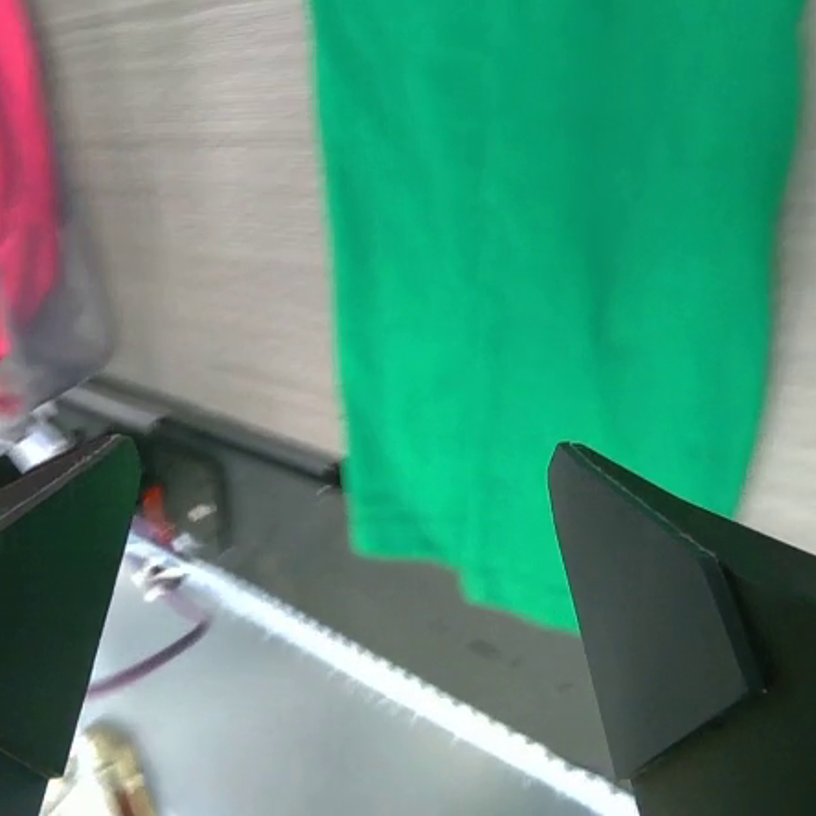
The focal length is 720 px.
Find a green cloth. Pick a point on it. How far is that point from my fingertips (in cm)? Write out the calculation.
Where the fingertips would meet: at (338, 461), depth: about 14.9 cm
Green cloth: at (559, 113), depth: about 25.3 cm
Forward = object depth - fingertip depth = 25.3 - 14.9 = 10.4 cm
Right of the fingertips: about 7.6 cm
Down from the fingertips: about -11.0 cm
Total distance = sqrt(forward^2 + right^2 + down^2) = sqrt(10.4^2 + 7.6^2 + (-11.0)^2) = 16.9 cm
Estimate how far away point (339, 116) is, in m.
0.309
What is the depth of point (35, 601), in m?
0.105
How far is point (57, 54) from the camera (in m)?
0.435
